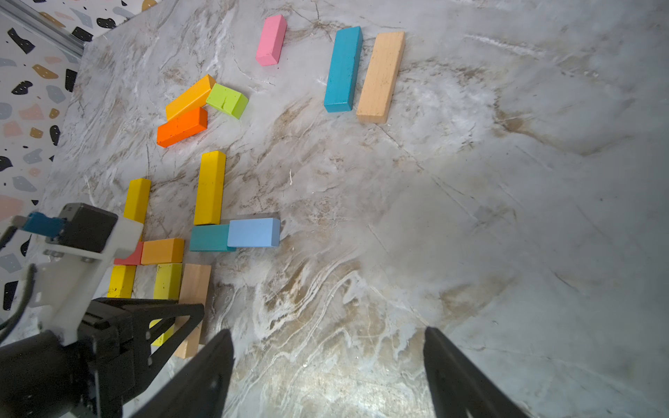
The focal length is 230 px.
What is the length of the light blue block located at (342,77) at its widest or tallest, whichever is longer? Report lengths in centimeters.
roughly 9.4 centimeters

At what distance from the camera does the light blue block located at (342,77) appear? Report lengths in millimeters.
roughly 258 millimeters

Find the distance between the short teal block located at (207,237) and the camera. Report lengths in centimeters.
roughly 27.9 centimeters

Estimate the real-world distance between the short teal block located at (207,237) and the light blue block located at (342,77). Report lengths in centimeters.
roughly 23.1 centimeters

